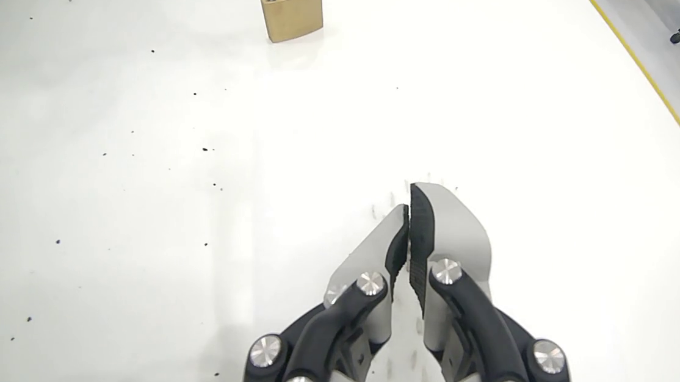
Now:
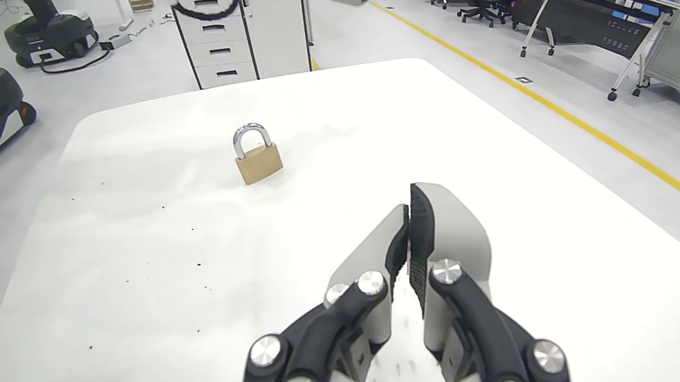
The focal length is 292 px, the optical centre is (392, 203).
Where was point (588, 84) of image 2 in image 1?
[657, 15]
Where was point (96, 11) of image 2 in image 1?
out of view
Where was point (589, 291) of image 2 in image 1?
[669, 285]
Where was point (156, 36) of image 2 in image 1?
out of view
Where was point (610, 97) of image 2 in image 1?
[673, 39]
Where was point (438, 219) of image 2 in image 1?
moved
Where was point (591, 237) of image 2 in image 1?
out of view
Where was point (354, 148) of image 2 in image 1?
[424, 23]
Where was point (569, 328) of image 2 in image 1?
[642, 324]
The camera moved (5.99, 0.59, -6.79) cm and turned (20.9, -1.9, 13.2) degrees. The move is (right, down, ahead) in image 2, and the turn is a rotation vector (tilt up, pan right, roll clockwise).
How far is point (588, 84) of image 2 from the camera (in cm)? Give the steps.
Same point in image 1: (657, 15)
Lens distortion: too large to triangulate
Depth by eye ≈ 242.0 cm
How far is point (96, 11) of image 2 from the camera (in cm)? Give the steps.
Same point in image 1: out of view, so can't triangulate
Depth by eye ≈ 323.6 cm
